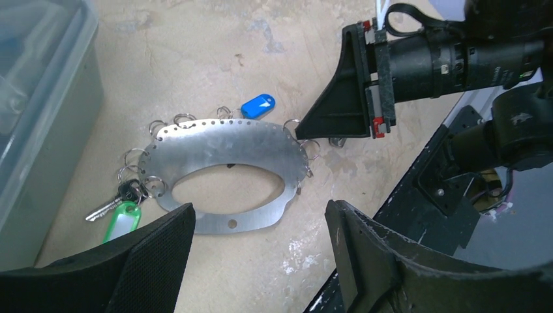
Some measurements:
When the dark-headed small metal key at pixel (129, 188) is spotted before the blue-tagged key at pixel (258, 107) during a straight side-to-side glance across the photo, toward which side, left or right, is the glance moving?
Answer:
Right
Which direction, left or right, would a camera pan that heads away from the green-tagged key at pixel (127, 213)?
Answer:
Right
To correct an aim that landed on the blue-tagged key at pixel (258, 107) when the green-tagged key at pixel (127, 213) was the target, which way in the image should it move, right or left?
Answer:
Left
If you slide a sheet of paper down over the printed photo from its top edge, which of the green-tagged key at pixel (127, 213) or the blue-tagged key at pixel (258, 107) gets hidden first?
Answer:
The blue-tagged key
